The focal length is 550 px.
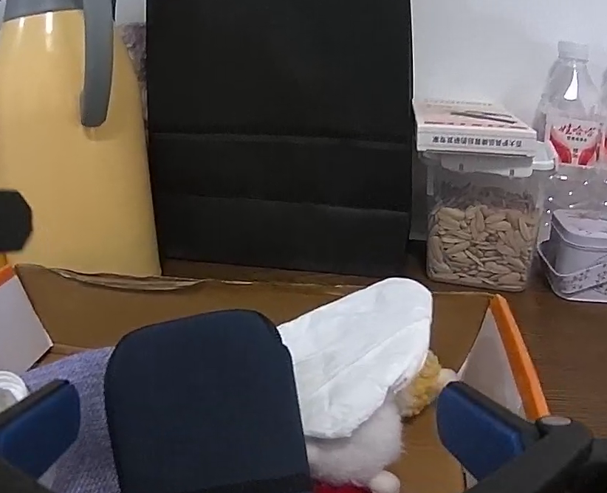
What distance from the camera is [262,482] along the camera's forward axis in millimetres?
167

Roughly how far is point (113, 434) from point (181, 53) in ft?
1.31

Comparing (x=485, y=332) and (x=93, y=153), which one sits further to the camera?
(x=93, y=153)

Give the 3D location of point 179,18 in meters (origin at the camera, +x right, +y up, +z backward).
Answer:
(-0.114, 0.216, -0.479)

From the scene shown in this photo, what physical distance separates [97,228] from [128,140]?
0.07 metres

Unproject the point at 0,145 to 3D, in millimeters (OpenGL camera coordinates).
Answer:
(-244, 83, -392)

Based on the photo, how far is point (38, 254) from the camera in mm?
411

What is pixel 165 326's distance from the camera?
201mm

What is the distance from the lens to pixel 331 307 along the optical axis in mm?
255

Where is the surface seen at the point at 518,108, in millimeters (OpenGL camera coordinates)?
(230, 146, -538)

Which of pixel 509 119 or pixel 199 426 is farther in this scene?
pixel 509 119

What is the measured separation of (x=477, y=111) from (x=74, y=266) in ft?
1.23

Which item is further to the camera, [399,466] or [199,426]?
[399,466]

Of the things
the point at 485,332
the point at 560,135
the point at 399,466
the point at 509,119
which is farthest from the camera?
the point at 560,135

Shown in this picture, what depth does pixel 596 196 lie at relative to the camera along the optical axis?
1.629 ft

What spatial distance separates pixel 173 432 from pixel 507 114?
426 mm

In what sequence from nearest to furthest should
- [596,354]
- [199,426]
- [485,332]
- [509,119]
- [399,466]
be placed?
[199,426] < [399,466] < [485,332] < [596,354] < [509,119]

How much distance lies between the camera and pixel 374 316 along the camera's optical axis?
23.4cm

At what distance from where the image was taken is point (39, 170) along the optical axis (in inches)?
15.27

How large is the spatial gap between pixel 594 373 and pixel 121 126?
1.324 feet

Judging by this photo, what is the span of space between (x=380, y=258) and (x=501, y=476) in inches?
17.03

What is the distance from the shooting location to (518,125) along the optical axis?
0.42 m

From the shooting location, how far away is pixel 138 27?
1.665 feet
